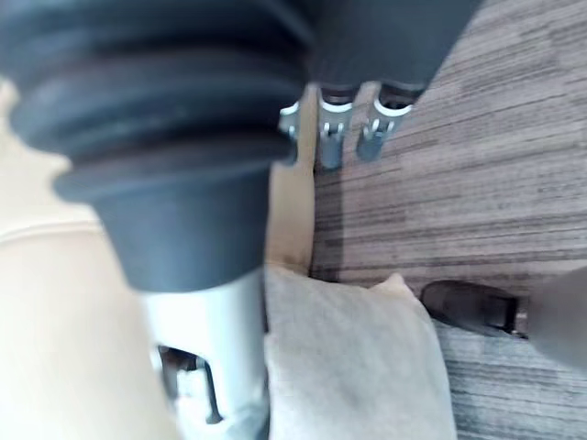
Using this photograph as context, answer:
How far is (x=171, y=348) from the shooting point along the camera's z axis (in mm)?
86

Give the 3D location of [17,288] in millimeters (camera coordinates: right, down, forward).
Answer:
(-224, 49, 227)

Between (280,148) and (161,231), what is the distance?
0.033 metres

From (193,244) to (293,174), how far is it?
39.7cm

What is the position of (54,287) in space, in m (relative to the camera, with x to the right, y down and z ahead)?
(-0.186, 0.047, 0.220)

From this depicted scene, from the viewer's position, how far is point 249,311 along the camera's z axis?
0.086 metres

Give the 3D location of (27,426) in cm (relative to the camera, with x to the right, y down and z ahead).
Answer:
(-17.7, 13.6, 18.2)

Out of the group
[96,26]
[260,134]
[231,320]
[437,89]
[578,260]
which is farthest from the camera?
[437,89]

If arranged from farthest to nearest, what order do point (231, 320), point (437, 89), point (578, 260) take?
1. point (437, 89)
2. point (578, 260)
3. point (231, 320)

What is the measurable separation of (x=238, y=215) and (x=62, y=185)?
37 millimetres

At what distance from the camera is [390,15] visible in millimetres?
61

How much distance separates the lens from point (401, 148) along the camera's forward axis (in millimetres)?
489

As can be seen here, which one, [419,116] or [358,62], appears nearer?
[358,62]

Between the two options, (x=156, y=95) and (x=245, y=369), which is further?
(x=245, y=369)

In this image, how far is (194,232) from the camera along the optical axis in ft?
0.214

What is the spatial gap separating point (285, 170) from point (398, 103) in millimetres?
321

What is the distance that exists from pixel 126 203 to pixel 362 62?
0.065 m

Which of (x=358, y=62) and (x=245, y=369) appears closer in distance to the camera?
(x=358, y=62)

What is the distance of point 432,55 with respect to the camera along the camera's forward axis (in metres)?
0.066

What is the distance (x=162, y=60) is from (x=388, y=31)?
51 millimetres

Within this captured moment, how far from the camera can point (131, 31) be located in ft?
0.119

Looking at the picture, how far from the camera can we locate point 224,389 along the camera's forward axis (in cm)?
9.1

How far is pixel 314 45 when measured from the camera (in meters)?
0.061
